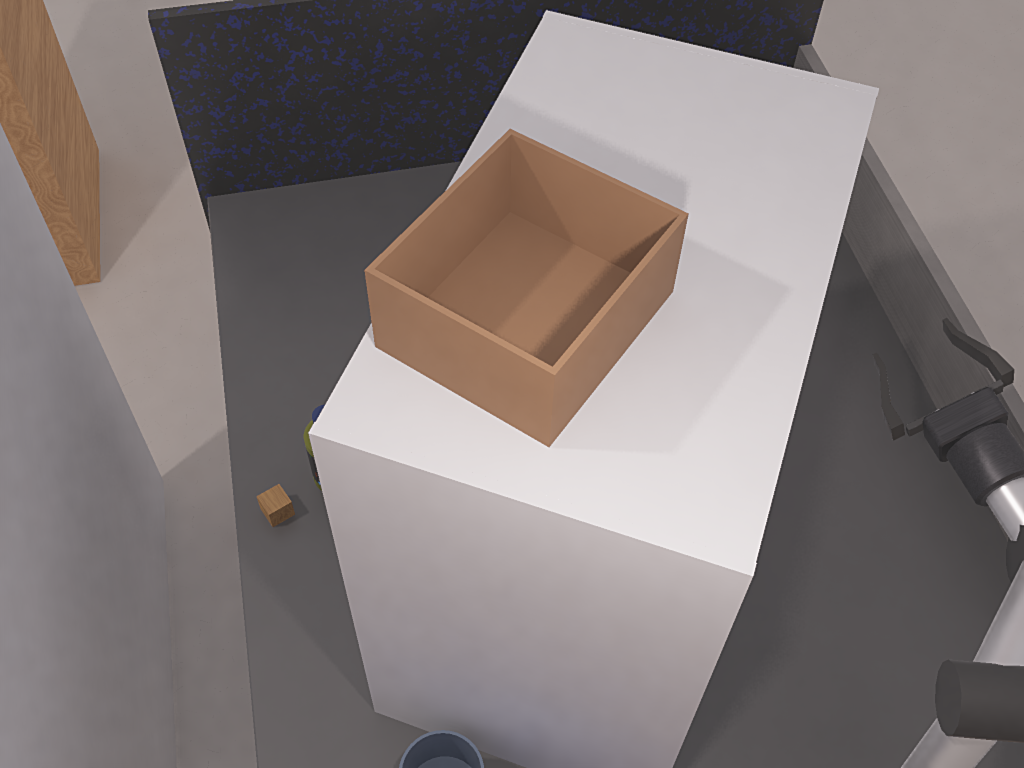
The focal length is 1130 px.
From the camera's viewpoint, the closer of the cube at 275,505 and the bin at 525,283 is the bin.
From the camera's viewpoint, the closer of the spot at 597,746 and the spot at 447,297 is the spot at 447,297.
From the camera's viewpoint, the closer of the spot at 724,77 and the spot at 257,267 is the spot at 724,77.
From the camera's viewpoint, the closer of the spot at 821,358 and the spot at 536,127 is the spot at 536,127.
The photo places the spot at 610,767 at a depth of 43.4 inches.
